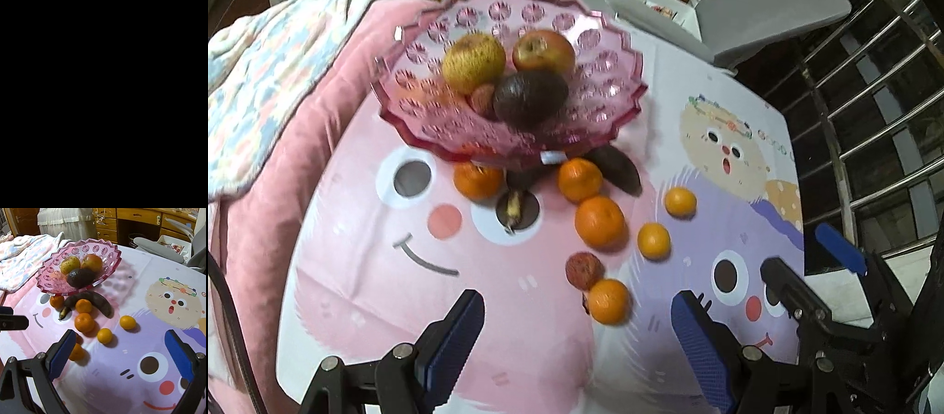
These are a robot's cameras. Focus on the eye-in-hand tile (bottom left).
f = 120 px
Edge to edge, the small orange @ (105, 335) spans 3.4 cm.
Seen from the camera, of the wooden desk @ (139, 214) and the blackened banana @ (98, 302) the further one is the wooden desk.
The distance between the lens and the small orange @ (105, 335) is 23.4 cm.
